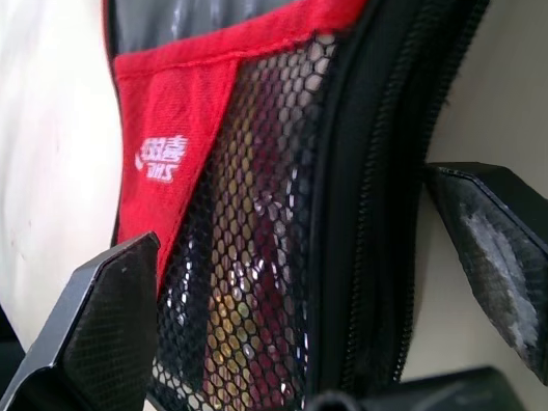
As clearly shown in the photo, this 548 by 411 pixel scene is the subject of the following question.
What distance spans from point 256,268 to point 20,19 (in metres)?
0.317

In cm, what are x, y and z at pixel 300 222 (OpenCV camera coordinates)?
(0.6, 0.4, 8.9)

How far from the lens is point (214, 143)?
0.116 meters

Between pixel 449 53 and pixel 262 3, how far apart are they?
5.0 cm

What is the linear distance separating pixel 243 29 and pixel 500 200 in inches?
2.98

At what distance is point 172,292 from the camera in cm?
12.3

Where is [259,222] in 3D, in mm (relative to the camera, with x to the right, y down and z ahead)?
(-4, 4, 101)

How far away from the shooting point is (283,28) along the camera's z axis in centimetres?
9.6

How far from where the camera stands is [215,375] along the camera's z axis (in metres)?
0.110

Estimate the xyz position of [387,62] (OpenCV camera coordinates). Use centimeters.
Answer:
(2.3, -2.9, 8.2)

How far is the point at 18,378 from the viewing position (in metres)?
0.060

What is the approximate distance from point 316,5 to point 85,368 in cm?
8.3

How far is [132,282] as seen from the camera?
0.087 m

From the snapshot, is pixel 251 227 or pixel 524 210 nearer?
pixel 524 210

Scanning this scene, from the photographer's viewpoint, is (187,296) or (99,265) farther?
(187,296)

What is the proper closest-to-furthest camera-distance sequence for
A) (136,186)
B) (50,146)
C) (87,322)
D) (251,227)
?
(87,322), (251,227), (136,186), (50,146)

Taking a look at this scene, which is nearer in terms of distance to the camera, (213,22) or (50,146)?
(213,22)

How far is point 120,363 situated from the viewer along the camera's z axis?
7.5 cm

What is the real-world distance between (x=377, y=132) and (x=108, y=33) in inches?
6.17

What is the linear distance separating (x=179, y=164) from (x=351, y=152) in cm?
6.3

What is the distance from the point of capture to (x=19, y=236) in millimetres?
251

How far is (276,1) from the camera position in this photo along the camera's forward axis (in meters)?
0.102

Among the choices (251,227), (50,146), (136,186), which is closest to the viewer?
(251,227)
